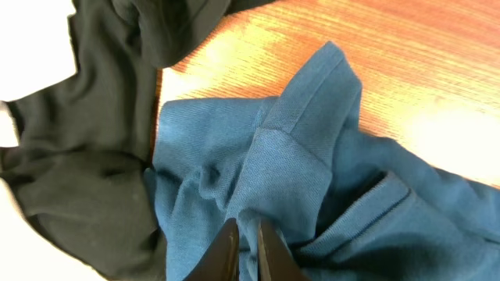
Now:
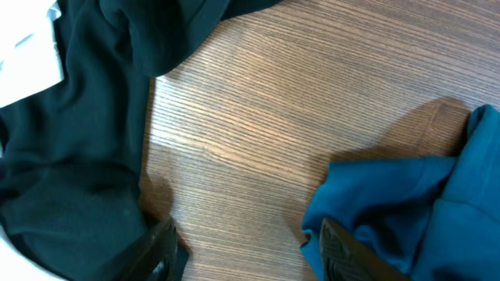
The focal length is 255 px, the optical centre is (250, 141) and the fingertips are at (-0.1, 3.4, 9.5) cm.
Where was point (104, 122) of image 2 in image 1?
[114, 112]
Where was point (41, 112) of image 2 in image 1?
[55, 103]
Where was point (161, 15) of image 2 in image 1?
[168, 10]
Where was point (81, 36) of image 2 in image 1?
[94, 30]
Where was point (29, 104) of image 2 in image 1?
[44, 96]
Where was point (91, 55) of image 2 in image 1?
[102, 49]
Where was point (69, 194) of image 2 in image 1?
[82, 179]
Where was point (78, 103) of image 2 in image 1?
[90, 94]
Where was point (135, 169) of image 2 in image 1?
[143, 157]
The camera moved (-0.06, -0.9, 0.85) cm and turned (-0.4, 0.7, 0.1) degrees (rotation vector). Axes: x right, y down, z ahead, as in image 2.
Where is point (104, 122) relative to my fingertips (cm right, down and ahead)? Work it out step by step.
Match in image 1: (114, 112)
Lens distortion: small
Corrected for the turn = (114, 112) rotated by (0.4, -0.7, -0.1) degrees = (110, 110)
Disparity in y = 110 − 122 = -12 px
Pixels from centre = 110 − 141 = -31 px
Depth = (focal length × move down − pixels from centre × move ahead) / disparity = (255 × (-0.9) − (-31) × 0.85) / (-12) = (-229.5 − (-26.35)) / (-12) = -203.15 / (-12) = 16.9 cm
Right of the camera ≈ -9.8 cm
Down from the camera ≈ -1.2 cm
Offset = (right, down, depth) − fingertips = (-9.8, -1.2, 16.9) − (-0.1, 3.4, 9.5) = (-9.7, -4.6, 7.4) cm
Would closing now pinch that exact spot? no
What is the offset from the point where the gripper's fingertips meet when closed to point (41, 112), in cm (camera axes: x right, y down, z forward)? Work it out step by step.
Match in image 1: (55, 103)
Lens distortion: small
Corrected for the turn = (55, 103) rotated by (0.4, -0.7, -0.1) degrees = (50, 101)
Disparity in y = 101 − 112 = -11 px
Pixels from centre = 101 − 141 = -40 px
Depth = (focal length × move down − pixels from centre × move ahead) / disparity = (255 × (-0.9) − (-40) × 0.85) / (-11) = (-229.5 − (-34)) / (-11) = -195.5 / (-11) = 17.8 cm
Right of the camera ≈ -14.8 cm
Down from the camera ≈ -2.1 cm
Offset = (right, down, depth) − fingertips = (-14.8, -2.1, 17.8) − (-0.1, 3.4, 9.5) = (-14.7, -5.5, 8.3) cm
Would closing now pinch that exact spot? no
